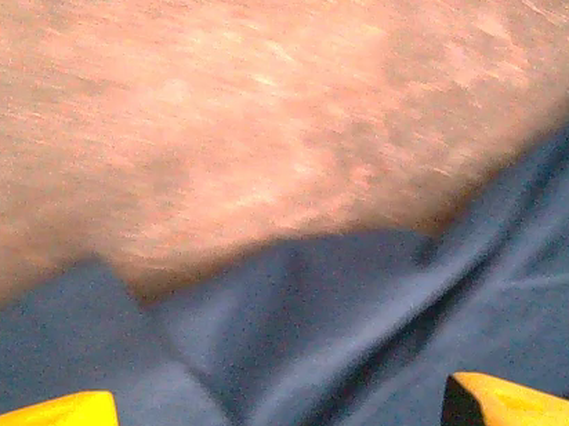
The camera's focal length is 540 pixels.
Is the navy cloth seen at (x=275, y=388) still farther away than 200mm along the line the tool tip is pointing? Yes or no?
No.
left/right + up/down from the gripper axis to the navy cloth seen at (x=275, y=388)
1mm to the left and 85mm down.
